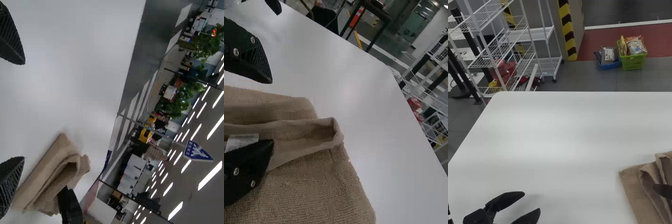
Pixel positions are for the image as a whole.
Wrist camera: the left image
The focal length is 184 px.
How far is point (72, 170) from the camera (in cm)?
43.9
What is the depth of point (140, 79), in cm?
469.3
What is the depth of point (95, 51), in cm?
40.4
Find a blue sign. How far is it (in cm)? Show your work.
Location: (198, 151)
Edge pixels: (185, 148), (212, 158)
Apparent size = √((212 - 185)² + (158 - 148)²) = 29 px
Actual size ≈ 50.3 cm
Depth = focal length · actual size / apparent size = 184 · 50.3 / 29 = 319.1 cm
